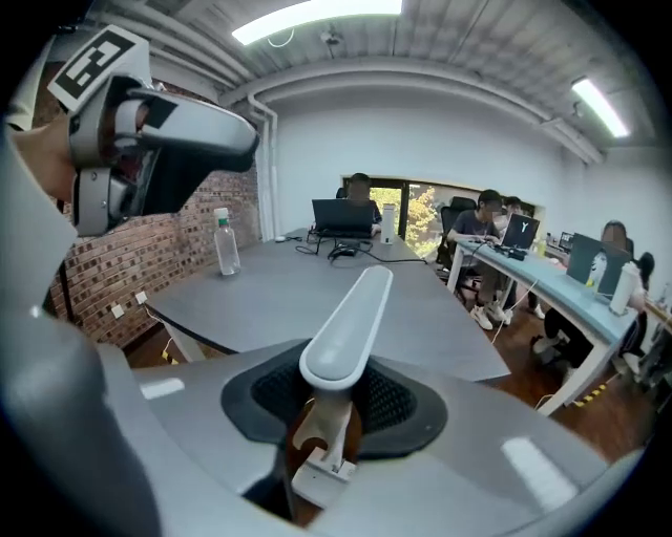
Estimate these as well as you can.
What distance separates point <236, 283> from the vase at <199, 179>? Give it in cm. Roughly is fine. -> vase not found
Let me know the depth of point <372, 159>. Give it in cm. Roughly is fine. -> 190 cm
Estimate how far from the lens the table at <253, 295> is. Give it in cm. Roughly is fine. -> 34 cm
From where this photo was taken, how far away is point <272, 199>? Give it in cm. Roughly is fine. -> 204 cm
